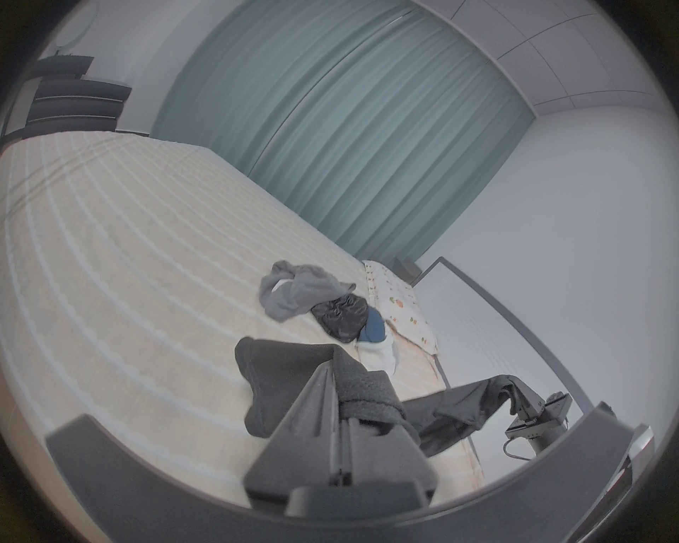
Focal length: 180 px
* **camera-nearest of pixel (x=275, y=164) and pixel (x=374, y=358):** pixel (x=374, y=358)
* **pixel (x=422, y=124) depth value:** 117.8 cm
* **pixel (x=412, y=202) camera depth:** 147.4 cm
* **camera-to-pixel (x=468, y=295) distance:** 91.1 cm
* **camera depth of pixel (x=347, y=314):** 52.8 cm
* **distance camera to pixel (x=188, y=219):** 43.4 cm
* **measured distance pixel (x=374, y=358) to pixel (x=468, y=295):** 78.9 cm
